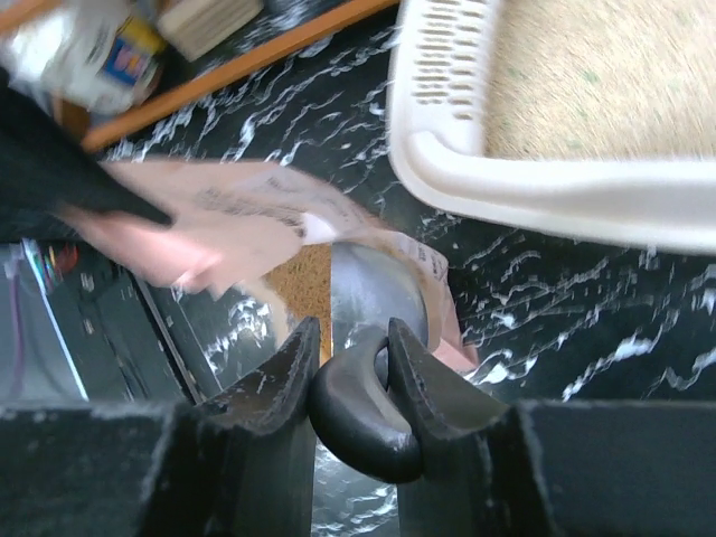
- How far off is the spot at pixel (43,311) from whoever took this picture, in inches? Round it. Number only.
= 22
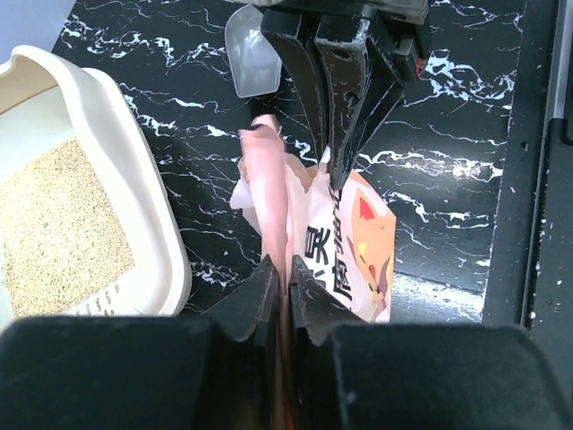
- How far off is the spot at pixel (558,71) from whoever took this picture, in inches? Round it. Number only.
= 16
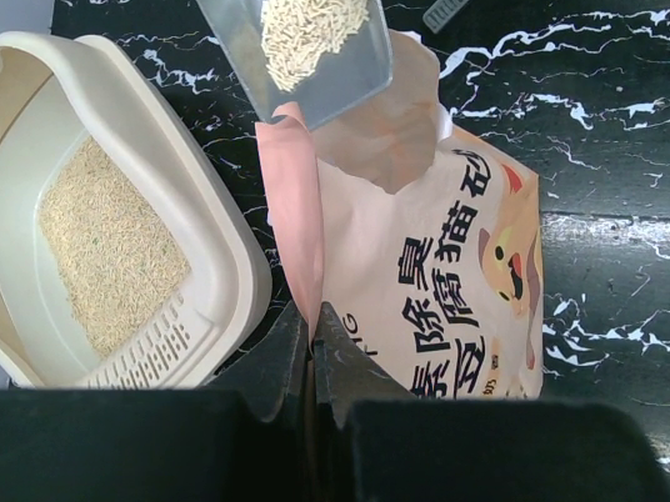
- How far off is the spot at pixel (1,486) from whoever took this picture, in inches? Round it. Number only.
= 1
